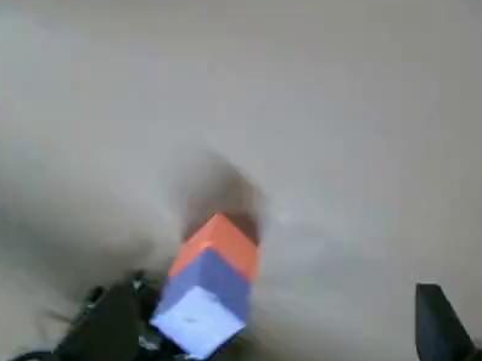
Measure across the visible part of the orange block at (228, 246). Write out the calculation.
Real span ≈ 8.1 cm
Opposite edges: (182, 243), (257, 249)
Apparent span = √((257 - 182)² + (249 - 243)²) = 75 px
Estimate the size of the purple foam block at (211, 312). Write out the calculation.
Real span ≈ 8.2 cm
Opposite edges: (172, 277), (235, 333)
Apparent span = √((235 - 172)² + (333 - 277)²) = 84 px
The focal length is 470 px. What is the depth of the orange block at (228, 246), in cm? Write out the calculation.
Distance from the camera = focal length × real span / apparent span = 470 × 8.1 / 75 = 50.8 cm
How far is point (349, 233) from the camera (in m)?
0.521
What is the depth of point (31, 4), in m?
0.441
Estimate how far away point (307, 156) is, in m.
0.491
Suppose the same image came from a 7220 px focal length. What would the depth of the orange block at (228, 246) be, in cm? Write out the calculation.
Distance from the camera = focal length × real span / apparent span = 7220 × 8.1 / 75 = 779.8 cm
